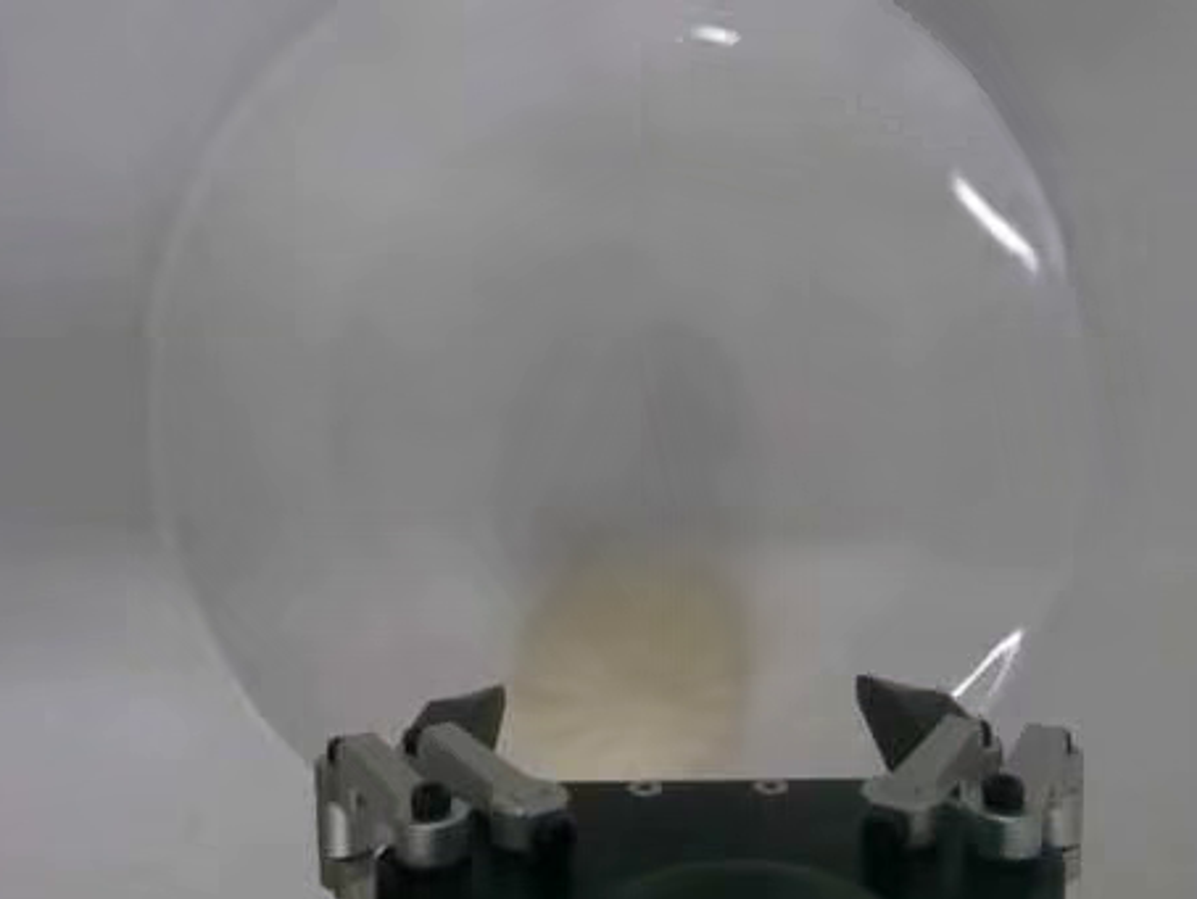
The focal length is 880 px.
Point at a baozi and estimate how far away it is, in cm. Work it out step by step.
Pixel: (639, 647)
Edge pixels: (515, 667), (750, 667)
Size in pixels = 750 - 515 = 235 px
Actual size ~ 8.7 cm
Depth = focal length * actual size / size in pixels = 880 * 8.7 / 235 = 32.6 cm
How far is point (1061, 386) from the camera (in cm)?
35.7
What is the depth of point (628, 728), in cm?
31.9
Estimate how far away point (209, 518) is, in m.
0.273
